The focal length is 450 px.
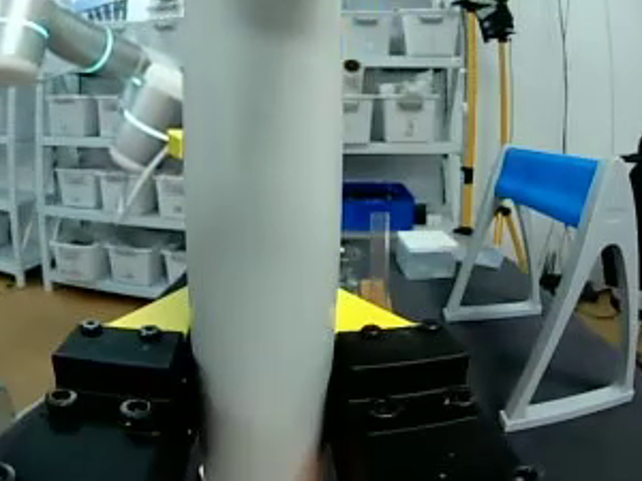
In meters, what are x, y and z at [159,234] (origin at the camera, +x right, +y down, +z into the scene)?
(-0.961, -0.014, 2.606)

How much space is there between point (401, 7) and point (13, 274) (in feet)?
9.79

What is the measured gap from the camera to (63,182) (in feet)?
7.67

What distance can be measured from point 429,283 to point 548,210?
423 millimetres

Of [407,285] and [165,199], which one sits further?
[165,199]

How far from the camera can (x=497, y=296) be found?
0.77 meters

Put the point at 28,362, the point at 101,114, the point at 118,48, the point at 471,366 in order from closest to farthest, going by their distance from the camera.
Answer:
the point at 471,366
the point at 118,48
the point at 28,362
the point at 101,114

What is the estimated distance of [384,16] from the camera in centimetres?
199.6

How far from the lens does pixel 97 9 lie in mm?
2458

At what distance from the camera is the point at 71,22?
69.2 centimetres

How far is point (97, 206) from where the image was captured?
236.0 cm

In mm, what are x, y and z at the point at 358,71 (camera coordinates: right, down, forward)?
(176, -737, 1894)

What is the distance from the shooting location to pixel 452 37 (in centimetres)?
198.6

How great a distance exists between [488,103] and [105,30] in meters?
2.31

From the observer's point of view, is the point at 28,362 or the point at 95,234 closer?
the point at 28,362

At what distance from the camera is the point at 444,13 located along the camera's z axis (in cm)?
193.5

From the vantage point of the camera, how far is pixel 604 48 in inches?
95.87

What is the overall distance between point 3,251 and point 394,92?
9.014ft

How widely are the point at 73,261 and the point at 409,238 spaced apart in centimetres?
212.6

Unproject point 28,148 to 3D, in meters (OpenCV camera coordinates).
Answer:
(-2.032, -0.545, 2.639)

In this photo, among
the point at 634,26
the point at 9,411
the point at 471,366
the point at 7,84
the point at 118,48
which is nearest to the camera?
the point at 471,366

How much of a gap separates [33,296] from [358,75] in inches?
88.00
